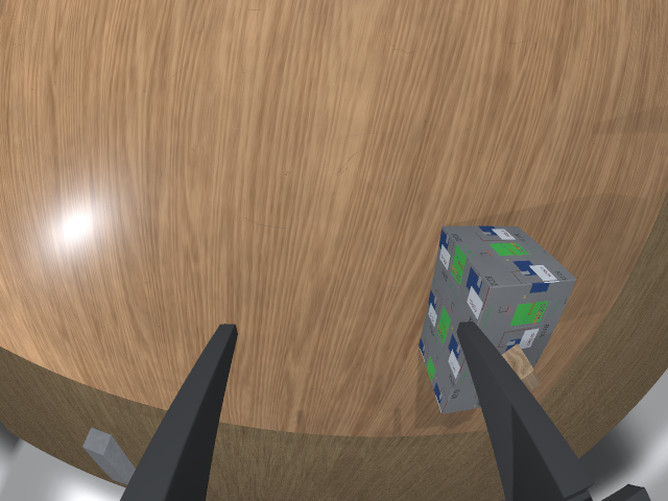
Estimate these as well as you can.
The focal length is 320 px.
Tell me if the box near (492, 296) is nearer to the camera than 40 cm. Answer yes or no.
Yes.
How far back from the lens is the surface at (553, 348)? Reply in plain English.
The estimated depth of the surface at (553, 348) from the camera is 38.4 cm.
depth from camera for the surface at (280, 168)
Reply in plain English.
The estimated depth of the surface at (280, 168) from the camera is 24.9 cm.
What's the distance to the cube near (522, 366) from the camera position? Reply in plain English.
From where the picture was taken, the cube near (522, 366) is about 20.4 cm away.
The surface at (242, 243) is less than 20 cm from camera, true? Answer yes or no.
No.
What depth does the camera see the surface at (87, 396) at? Reply in plain English.
The range from the camera to the surface at (87, 396) is 165.6 cm.
Depth-wise, how much farther is the surface at (365, 451) than the surface at (71, 314)? Reply in plain English.
Seen from the camera, the surface at (365, 451) lies further off than the surface at (71, 314) by about 164.8 cm.
What's the depth to the surface at (629, 223)? Reply in plain English.
From where the picture was taken, the surface at (629, 223) is about 28.8 cm away.
